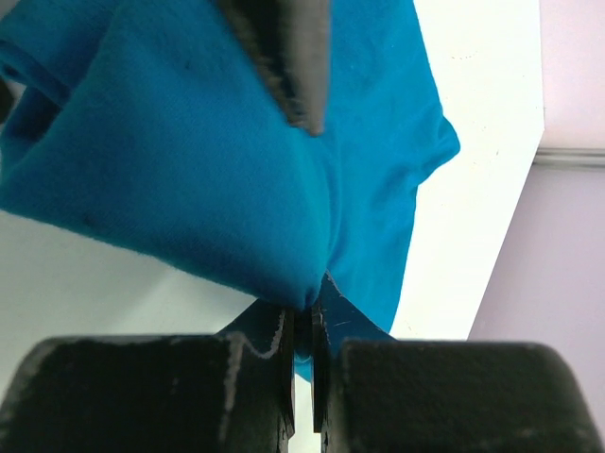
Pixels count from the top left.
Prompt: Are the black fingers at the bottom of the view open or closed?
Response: Closed, pinching the fabric

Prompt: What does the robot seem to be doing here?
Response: It seems to be picking up or arranging a piece of blue fabric on a white surface.

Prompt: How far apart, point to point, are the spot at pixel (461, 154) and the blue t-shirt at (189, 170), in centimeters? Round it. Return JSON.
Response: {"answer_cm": 39}

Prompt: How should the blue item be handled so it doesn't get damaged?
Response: Grip it gently, without yanking

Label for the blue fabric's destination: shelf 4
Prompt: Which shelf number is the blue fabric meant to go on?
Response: It is meant to go on shelf 4.

